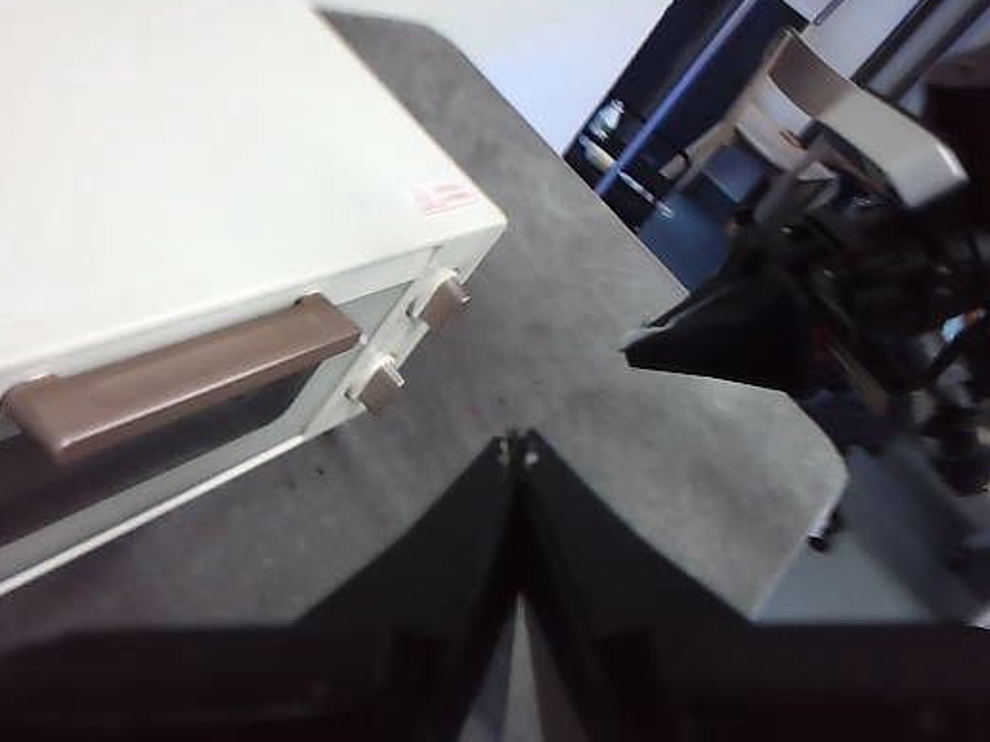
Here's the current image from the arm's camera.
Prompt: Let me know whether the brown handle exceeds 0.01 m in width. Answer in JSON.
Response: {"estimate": true}

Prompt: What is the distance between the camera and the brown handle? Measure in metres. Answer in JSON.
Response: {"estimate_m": 0.263}

